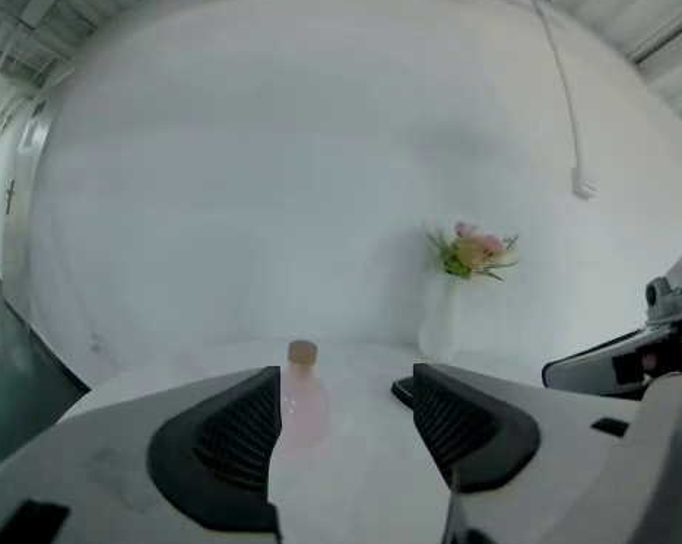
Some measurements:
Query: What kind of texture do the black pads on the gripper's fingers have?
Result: A ridged, grid-like texture
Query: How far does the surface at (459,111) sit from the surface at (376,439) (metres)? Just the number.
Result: 0.764
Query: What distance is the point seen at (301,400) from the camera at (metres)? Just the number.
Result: 0.209
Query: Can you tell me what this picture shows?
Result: A robot gripper reaches over a white table with a pinkish bottle with a brown cap and a white vase of flowers, in front of a plain white wall.
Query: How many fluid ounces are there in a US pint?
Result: There are 16 US fluid ounces in a US pint.
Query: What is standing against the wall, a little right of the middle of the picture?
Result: It is a white vase holding pink flowers and greenery.
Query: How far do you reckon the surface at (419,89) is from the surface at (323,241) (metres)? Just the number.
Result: 0.522
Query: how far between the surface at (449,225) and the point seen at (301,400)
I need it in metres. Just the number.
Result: 0.505
